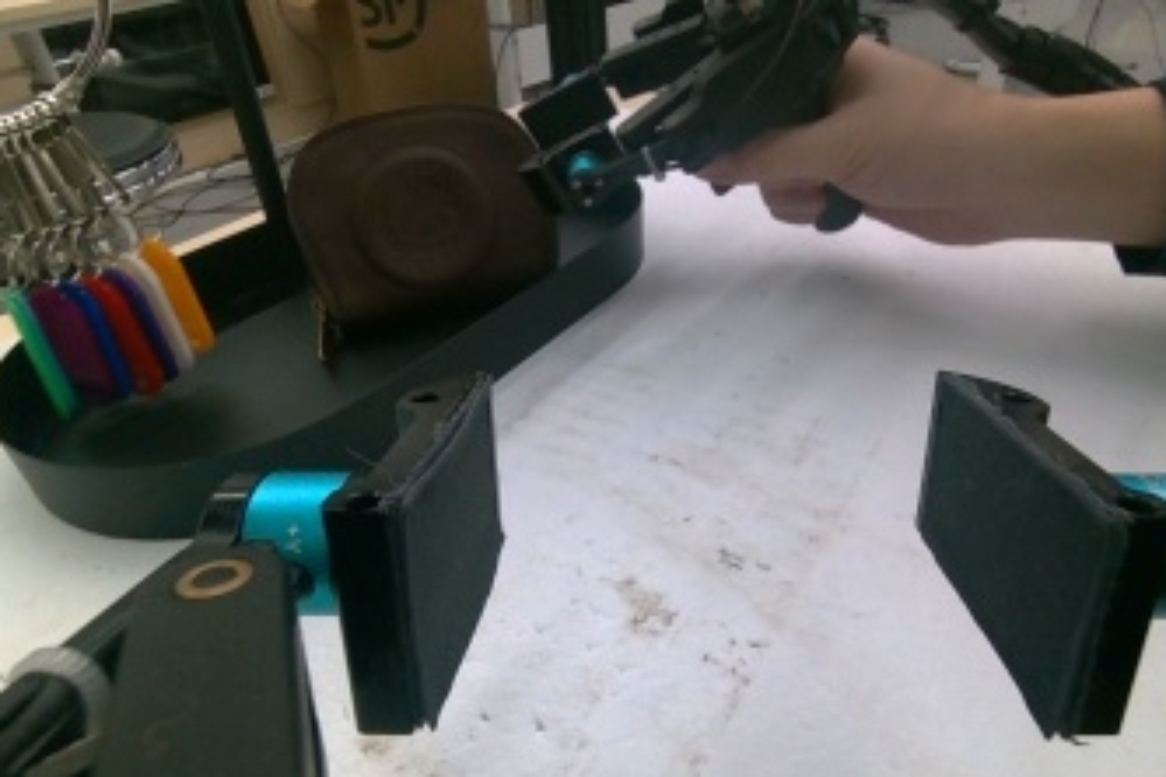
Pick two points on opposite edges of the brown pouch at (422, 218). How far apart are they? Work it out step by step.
Physical span ~ 8.1 cm
Edge pixels: (401, 109), (440, 308)
Span in the image = sqrt((440 - 401)**2 + (308 - 109)**2) = 203 px
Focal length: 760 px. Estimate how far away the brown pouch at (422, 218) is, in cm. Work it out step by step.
Distance from the camera = focal length * physical span / span in the image = 760 * 8.1 / 203 = 30.3 cm
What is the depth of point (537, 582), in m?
0.22
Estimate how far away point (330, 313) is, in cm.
32.2
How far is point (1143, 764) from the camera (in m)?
0.17
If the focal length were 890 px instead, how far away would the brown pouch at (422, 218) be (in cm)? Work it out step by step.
Distance from the camera = focal length * physical span / span in the image = 890 * 8.1 / 203 = 35.5 cm
